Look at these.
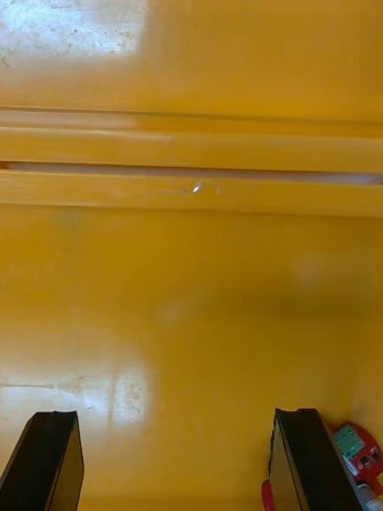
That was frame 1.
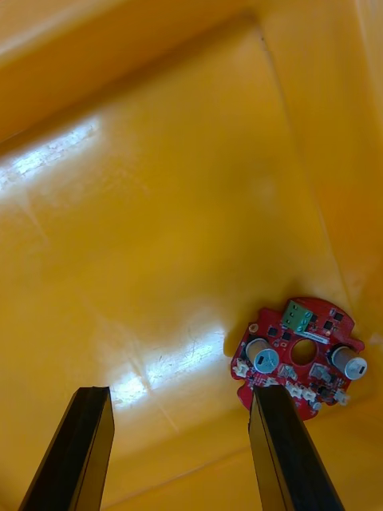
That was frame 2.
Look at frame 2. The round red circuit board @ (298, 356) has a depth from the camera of 21.1 cm.
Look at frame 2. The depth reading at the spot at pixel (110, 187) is 16.9 cm.
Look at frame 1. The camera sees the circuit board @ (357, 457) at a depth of 31.3 cm.
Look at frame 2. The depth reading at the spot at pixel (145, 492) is 24.4 cm.
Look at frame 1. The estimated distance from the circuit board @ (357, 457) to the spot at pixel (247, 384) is 9.8 cm.
